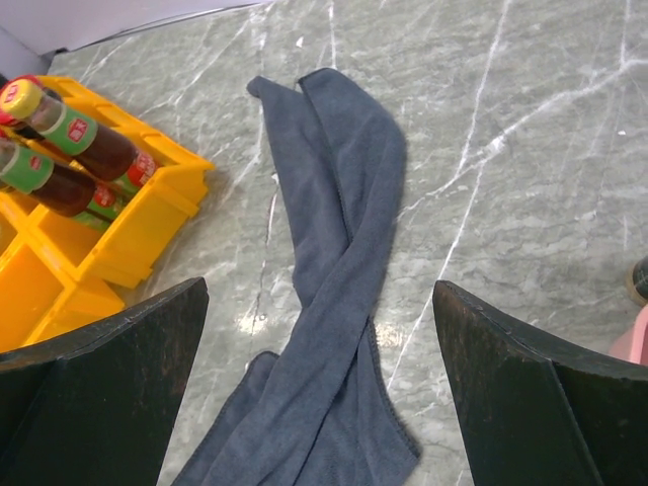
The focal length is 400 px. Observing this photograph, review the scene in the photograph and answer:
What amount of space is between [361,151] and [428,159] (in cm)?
6.8

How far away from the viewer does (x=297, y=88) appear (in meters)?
0.49

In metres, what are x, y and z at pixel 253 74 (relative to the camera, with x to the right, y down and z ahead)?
(-0.103, -0.220, 0.524)

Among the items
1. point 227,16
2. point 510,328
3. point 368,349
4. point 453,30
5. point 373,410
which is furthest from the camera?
point 227,16

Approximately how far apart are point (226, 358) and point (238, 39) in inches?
17.14

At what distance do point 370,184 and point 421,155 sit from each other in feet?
0.20

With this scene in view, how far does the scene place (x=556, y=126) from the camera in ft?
1.20

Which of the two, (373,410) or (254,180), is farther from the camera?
(254,180)

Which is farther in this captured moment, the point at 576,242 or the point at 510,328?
the point at 576,242

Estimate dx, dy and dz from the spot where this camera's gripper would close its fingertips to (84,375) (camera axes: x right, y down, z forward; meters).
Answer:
(-0.044, 0.009, -0.070)

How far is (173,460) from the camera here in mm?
375

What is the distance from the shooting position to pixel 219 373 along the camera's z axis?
390 millimetres

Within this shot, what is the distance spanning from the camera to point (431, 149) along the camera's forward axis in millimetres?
400

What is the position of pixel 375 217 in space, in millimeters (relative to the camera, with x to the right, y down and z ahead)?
(41, -22, 371)

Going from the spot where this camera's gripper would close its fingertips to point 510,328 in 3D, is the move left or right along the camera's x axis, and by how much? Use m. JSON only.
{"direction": "right", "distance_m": 0.048}

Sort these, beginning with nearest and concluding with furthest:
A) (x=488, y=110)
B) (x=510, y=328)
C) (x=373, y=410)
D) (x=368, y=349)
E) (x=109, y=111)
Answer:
(x=510, y=328) < (x=373, y=410) < (x=368, y=349) < (x=488, y=110) < (x=109, y=111)

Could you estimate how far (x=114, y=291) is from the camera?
0.47m

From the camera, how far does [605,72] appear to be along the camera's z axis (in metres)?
0.37

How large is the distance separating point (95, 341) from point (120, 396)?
0.01m

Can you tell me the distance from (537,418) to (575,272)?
0.962ft

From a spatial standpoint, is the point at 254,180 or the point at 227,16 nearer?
the point at 254,180

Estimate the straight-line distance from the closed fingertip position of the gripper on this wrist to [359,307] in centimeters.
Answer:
20.6

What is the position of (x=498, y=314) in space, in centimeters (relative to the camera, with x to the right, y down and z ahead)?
(4.5, 2.0, 10.6)

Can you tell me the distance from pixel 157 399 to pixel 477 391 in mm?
87

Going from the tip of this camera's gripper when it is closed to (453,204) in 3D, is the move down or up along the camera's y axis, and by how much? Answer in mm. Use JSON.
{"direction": "up", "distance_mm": 53}

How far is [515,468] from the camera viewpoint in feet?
0.27

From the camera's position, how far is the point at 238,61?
0.54 metres
